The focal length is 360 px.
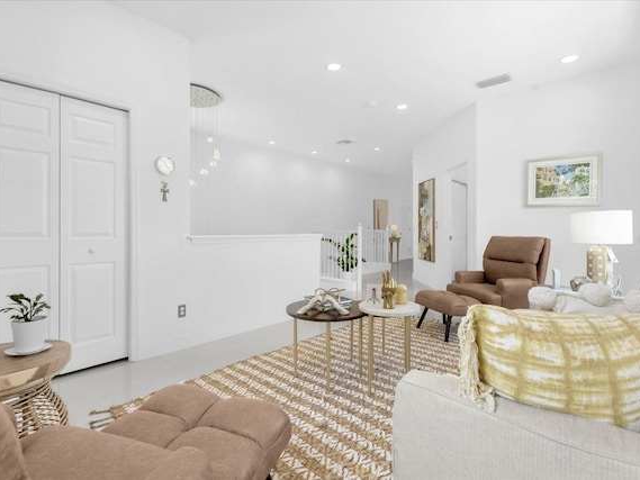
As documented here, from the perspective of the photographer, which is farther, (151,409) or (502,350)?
(151,409)

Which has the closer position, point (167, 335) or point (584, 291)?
point (584, 291)

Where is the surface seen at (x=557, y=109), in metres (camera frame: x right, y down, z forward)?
(2.91, -1.60, 4.37)

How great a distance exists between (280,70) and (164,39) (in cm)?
125

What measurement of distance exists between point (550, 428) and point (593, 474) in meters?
0.10

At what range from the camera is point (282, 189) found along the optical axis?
314 inches

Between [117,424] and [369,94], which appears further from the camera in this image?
[369,94]

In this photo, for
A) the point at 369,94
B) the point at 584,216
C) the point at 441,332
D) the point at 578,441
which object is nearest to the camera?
the point at 578,441

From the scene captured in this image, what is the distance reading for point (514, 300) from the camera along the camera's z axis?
3.39 m

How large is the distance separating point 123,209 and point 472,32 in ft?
11.2

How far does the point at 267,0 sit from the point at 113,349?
9.92 ft

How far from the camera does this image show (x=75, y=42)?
2608 millimetres

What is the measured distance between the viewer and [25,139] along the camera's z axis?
2415 mm

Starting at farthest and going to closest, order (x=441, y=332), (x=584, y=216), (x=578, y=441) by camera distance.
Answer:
1. (x=441, y=332)
2. (x=584, y=216)
3. (x=578, y=441)

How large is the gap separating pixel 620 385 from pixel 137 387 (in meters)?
2.60

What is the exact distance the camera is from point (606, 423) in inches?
31.1

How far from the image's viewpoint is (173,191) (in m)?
3.17

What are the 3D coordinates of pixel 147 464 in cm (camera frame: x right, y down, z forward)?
(-42, 54, 86)

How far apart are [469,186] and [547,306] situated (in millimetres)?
4104

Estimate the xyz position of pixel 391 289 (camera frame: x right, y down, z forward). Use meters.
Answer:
(0.47, 0.32, 2.31)

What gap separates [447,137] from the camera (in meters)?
5.88

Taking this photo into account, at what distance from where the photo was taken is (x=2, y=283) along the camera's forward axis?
7.69 feet

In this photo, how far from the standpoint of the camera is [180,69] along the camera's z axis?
3248 mm
